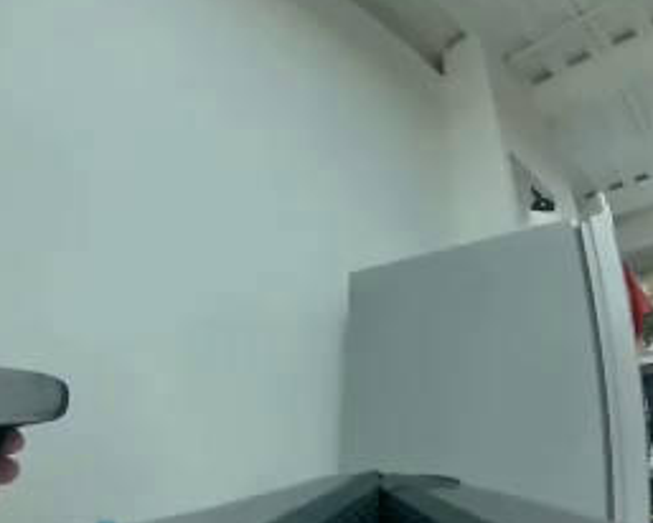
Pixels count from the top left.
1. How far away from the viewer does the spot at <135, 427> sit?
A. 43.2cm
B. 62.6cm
B.
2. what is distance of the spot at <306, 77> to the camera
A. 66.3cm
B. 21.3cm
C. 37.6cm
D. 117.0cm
D.
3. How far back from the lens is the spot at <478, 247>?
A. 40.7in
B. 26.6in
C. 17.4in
B.
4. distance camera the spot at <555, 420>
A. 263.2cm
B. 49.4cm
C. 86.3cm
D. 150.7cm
B.
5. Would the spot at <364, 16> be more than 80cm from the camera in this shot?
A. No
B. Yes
B.
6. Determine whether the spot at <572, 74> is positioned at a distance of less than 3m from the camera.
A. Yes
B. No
A.
